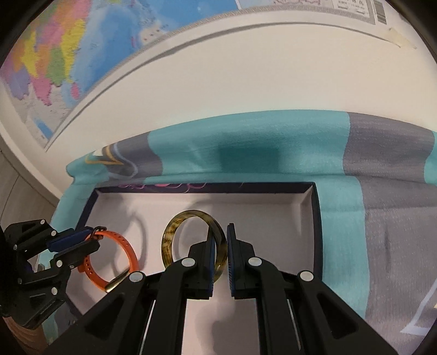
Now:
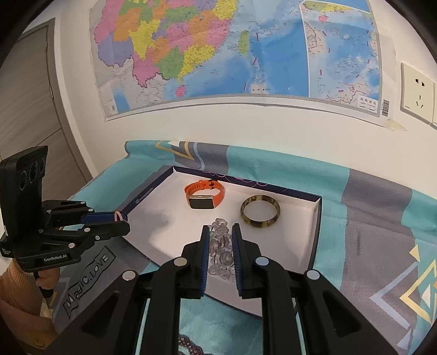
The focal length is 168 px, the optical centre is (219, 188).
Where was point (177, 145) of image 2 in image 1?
[101, 153]
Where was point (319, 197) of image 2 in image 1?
[311, 184]
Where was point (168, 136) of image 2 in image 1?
[91, 146]
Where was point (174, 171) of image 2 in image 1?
[99, 194]
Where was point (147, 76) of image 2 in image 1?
[46, 93]
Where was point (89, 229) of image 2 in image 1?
moved
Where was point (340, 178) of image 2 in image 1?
[337, 131]
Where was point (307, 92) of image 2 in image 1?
[234, 2]
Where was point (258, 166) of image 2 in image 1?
[196, 149]
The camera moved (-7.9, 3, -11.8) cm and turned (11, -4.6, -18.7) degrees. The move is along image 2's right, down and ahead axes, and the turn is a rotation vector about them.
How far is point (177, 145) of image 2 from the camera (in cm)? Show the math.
In image 1: (101, 153)
Lens distortion: too large to triangulate
Estimated depth: about 42.3 cm
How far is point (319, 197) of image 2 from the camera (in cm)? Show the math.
In image 1: (311, 184)
Lens distortion: too large to triangulate
Estimated depth: about 22.0 cm
